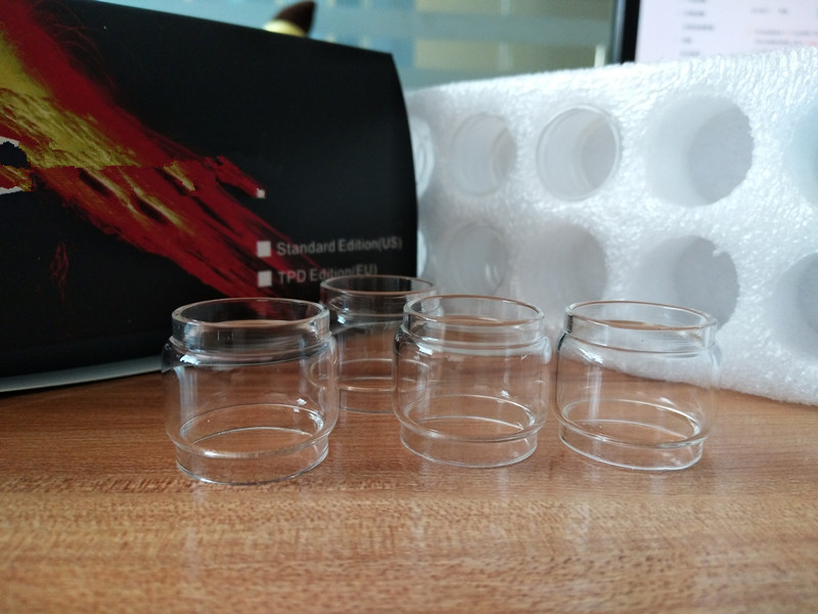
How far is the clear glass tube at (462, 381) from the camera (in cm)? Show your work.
Edges: (471, 294), (471, 467)
True size ≈ 3.3 cm
Size in pixels = 467 - 294 = 173 px
Focal length ≈ 610 px
Depth = focal length * true size / size in pixels = 610 * 3.3 / 173 = 11.6 cm
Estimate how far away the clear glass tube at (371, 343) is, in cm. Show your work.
Edges: (377, 274), (377, 413)
True size ≈ 3.2 cm
Size in pixels = 413 - 274 = 139 px
Depth = focal length * true size / size in pixels = 610 * 3.2 / 139 = 14.0 cm
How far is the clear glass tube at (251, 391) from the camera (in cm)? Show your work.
Edges: (250, 297), (250, 484)
True size ≈ 3.3 cm
Size in pixels = 484 - 297 = 187 px
Depth = focal length * true size / size in pixels = 610 * 3.3 / 187 = 10.8 cm
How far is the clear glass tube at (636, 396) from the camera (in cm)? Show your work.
Edges: (634, 300), (634, 469)
True size ≈ 3.2 cm
Size in pixels = 469 - 300 = 169 px
Depth = focal length * true size / size in pixels = 610 * 3.2 / 169 = 11.6 cm
